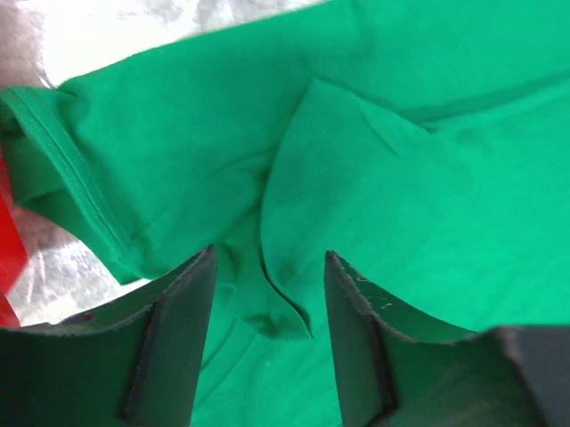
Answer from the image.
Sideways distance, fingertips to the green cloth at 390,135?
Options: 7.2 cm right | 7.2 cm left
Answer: 7.2 cm right
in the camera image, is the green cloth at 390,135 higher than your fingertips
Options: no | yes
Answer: yes
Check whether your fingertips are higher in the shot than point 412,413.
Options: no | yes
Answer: yes
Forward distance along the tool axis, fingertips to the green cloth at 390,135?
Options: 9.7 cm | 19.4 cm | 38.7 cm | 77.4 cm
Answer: 9.7 cm
